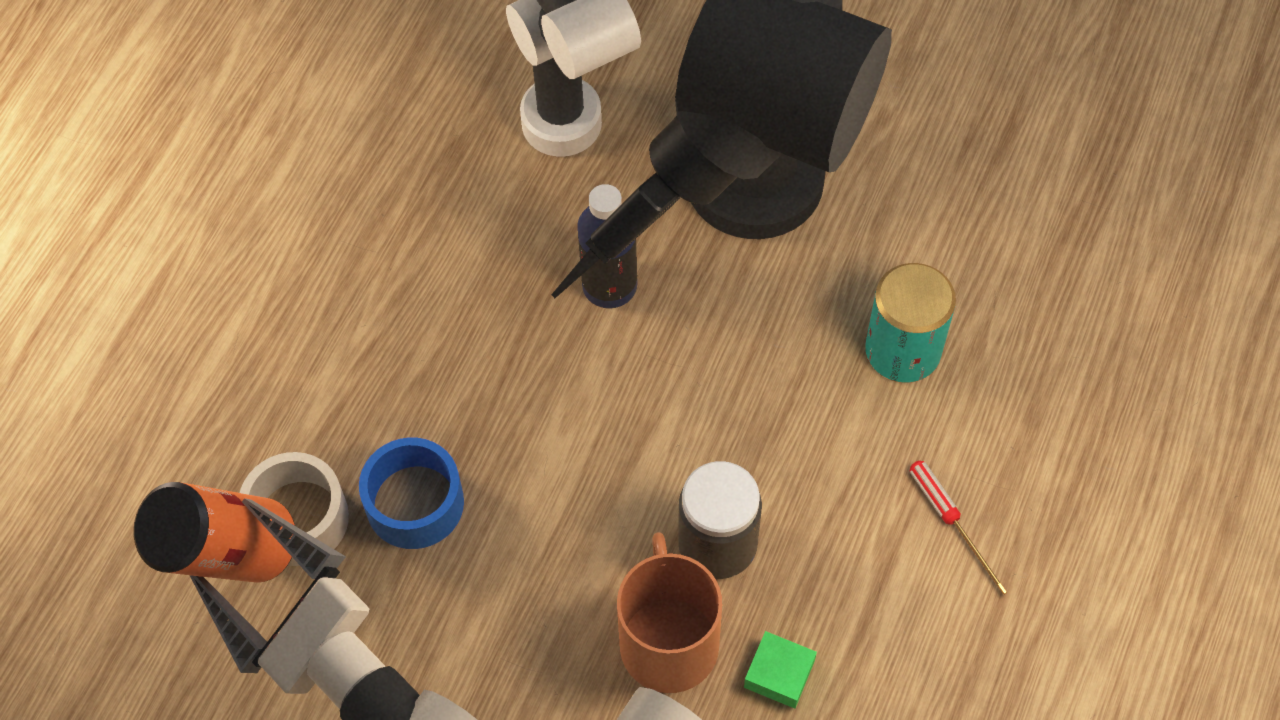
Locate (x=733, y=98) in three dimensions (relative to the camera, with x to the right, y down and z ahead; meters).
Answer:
(0.064, -0.178, 1.290)

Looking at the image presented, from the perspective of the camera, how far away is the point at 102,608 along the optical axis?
173.4cm

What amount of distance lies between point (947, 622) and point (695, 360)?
0.350m

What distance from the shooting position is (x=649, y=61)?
200.9 cm

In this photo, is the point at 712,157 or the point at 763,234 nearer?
the point at 712,157

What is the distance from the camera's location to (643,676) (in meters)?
1.669

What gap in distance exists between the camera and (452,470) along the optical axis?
1.741 m

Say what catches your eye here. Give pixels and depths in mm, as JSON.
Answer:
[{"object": "can", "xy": [208, 534], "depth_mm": 1367}, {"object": "mug", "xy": [669, 620], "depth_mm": 1718}]

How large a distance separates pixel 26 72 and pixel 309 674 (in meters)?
0.937

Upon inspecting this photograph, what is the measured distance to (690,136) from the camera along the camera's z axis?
1327 mm

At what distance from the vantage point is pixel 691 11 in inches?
80.28

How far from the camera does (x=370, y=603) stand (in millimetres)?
1733

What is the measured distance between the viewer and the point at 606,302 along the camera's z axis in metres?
1.862

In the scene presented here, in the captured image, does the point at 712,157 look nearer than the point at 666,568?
Yes

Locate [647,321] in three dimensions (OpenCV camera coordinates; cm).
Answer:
(0.7, -3.8, 186.5)

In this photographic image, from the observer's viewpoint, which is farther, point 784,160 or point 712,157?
point 784,160

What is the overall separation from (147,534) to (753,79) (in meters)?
0.548

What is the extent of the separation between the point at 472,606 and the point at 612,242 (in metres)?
0.501
